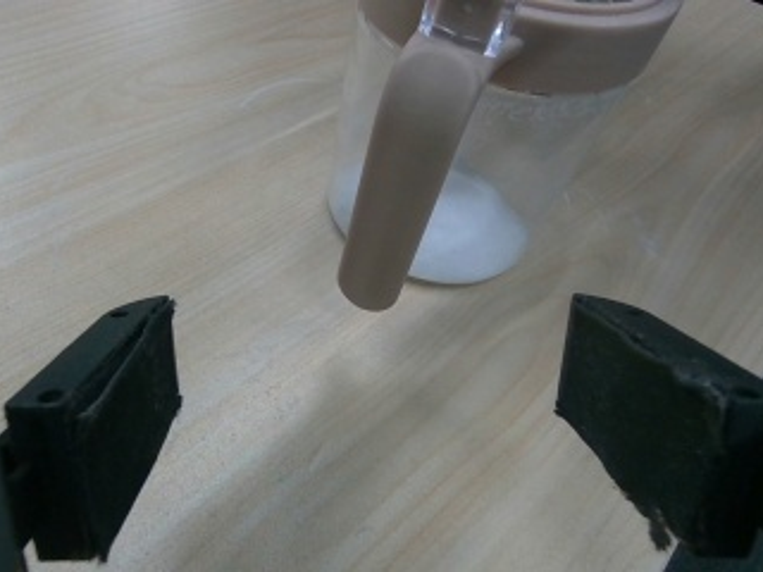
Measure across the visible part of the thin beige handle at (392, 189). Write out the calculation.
Actual span ≈ 6.5 cm
Edges: (344, 291), (459, 47)
Apparent span = sqrt((459 - 344)^2 + (291 - 47)^2) = 270 px
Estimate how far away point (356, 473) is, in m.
0.14
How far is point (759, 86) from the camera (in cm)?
30.5
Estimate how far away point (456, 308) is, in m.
0.18
